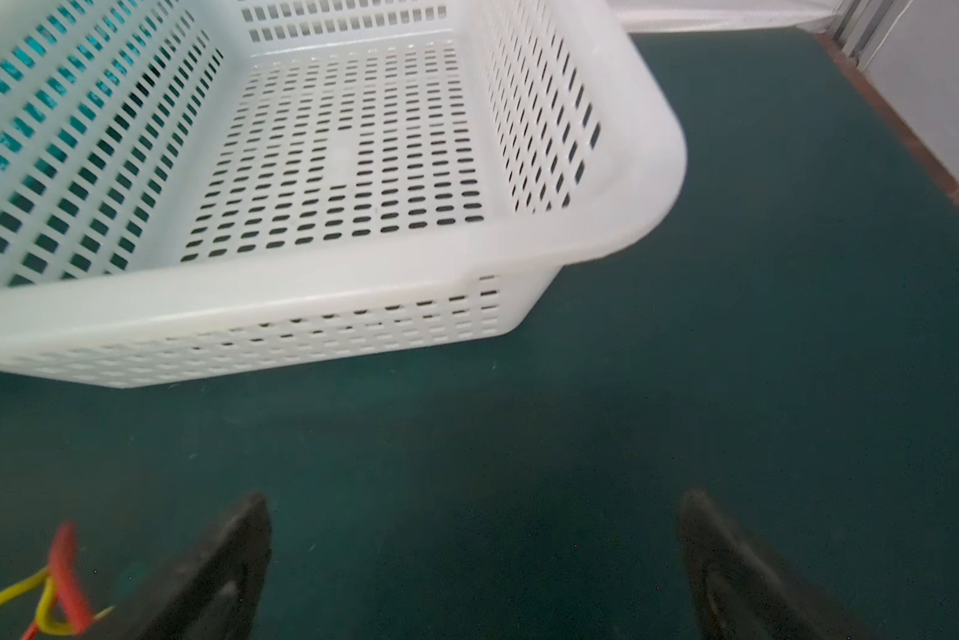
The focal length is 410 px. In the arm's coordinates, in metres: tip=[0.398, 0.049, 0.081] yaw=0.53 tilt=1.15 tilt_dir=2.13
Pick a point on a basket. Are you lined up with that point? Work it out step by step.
Basket: at (243, 143)
Spot straight below the gripper: (479, 554)
Gap right in the picture ≈ -0.159 m
Gap up in the picture ≈ 0.225 m
Picture right, in the arm's axes = (cos(yaw), sin(yaw)) = (cos(0.53), sin(0.53)) = (0.863, 0.506)
Picture up, in the arm's axes = (-sin(yaw), cos(yaw)) = (-0.506, 0.863)
Move = gap right * picture right + gap up * picture up = -0.159 * (0.863, 0.506) + 0.225 * (-0.506, 0.863) = (-0.251, 0.114) m
Goal = tip + move = (0.398, 0.049) + (-0.251, 0.114) = (0.147, 0.163) m
Length of the move = sqrt((-0.251)^2 + 0.114^2) = 0.276 m
Lined up (within 0.02 m)? 0.276 >= 0.02, so no
